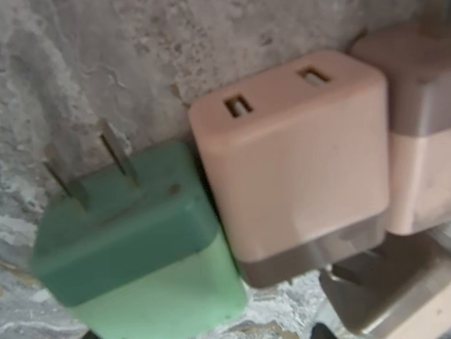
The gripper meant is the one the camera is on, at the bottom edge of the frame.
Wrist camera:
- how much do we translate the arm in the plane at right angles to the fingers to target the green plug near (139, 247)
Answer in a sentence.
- Shift 1.5 centimetres left and 4.2 centimetres up.
